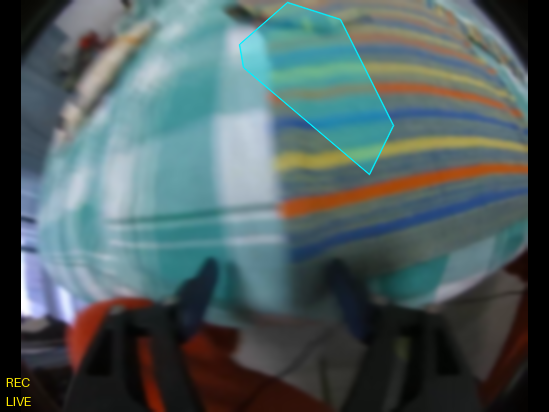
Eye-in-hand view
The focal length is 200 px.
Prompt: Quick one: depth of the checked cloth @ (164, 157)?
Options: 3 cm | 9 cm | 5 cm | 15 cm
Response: 15 cm

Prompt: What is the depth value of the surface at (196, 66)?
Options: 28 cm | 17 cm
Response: 17 cm

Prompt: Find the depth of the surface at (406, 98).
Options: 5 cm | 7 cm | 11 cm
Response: 11 cm

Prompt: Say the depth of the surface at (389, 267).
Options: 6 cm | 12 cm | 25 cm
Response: 12 cm

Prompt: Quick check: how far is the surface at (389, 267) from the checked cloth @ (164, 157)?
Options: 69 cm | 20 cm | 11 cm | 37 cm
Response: 20 cm

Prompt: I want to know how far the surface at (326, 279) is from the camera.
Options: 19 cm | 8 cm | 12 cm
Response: 12 cm

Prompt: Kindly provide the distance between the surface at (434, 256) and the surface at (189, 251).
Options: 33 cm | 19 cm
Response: 19 cm

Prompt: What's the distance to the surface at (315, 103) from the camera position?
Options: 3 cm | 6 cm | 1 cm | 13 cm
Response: 13 cm

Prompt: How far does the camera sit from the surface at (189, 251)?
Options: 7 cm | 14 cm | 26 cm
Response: 14 cm

